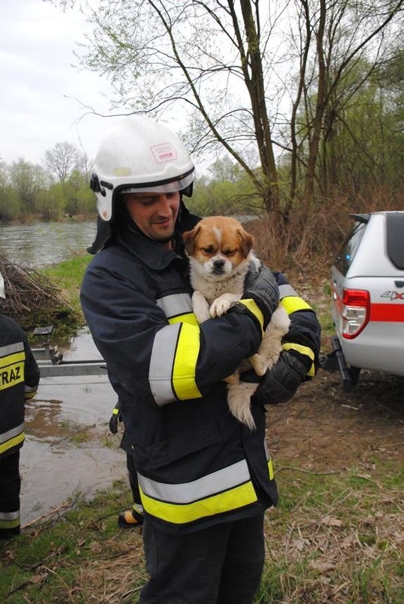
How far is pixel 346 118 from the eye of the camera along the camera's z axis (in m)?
19.0

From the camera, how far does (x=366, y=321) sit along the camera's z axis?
196 inches

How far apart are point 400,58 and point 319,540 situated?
1739 centimetres

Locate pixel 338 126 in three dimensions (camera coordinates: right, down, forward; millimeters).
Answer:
(5157, -6662, 18411)

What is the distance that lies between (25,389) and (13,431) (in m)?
0.49

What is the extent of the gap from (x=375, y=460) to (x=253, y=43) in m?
12.5

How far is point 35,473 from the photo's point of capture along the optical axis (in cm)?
544

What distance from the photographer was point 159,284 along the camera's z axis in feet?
6.51

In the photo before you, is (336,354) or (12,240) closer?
(336,354)

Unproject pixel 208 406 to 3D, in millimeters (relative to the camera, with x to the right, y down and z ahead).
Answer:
(26, 405, 1894)

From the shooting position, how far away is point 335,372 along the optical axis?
23.4 ft

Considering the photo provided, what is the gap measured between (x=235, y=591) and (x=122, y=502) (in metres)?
2.56

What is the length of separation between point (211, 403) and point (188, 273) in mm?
687

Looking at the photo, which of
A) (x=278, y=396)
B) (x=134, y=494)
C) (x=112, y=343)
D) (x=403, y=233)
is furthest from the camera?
(x=403, y=233)

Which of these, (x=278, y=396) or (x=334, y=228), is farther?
(x=334, y=228)

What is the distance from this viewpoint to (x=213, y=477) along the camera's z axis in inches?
73.4

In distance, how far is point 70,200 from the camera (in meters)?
37.9

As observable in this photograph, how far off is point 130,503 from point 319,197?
12.4m

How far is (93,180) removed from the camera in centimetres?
207

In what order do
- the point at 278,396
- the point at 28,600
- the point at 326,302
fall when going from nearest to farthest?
the point at 278,396
the point at 28,600
the point at 326,302

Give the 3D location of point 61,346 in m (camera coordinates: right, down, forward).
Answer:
(-3.05, 0.97, 10.50)

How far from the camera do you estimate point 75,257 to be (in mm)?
21764

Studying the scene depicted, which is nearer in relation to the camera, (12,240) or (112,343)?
(112,343)
